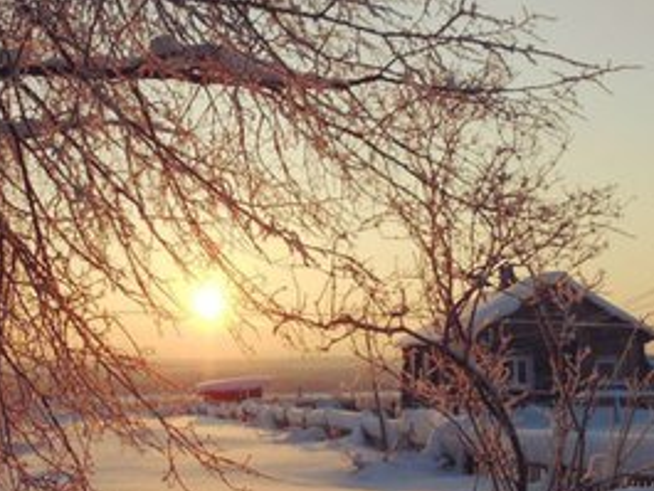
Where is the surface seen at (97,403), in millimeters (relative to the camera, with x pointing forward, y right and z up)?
(5200, -1022, -703)

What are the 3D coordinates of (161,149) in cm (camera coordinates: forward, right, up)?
(500, -69, 40)

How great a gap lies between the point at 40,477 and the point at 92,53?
191 centimetres

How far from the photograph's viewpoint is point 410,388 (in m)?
9.54

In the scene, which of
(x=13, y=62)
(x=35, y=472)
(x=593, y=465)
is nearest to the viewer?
(x=13, y=62)

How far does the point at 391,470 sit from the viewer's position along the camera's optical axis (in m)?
23.7

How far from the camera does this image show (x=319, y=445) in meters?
32.0

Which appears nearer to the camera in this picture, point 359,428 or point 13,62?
point 13,62

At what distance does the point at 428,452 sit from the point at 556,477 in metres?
15.9

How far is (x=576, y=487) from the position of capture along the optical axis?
902 cm

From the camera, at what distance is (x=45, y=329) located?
190 inches

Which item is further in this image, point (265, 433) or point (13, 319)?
point (265, 433)

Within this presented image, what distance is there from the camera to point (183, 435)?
17.0 ft

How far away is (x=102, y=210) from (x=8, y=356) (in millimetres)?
716

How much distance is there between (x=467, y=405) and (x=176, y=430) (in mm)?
4275

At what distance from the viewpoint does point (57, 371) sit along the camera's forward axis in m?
5.05

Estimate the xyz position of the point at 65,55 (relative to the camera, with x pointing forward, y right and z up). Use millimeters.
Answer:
(4567, -997, 718)

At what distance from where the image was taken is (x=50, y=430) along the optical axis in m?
5.15

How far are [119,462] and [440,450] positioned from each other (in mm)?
7608

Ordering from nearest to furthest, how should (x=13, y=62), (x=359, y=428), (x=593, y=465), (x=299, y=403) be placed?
(x=13, y=62), (x=593, y=465), (x=359, y=428), (x=299, y=403)

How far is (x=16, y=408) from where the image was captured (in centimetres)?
497

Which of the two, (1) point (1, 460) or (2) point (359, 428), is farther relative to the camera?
(2) point (359, 428)

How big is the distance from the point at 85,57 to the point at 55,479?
1.89 metres
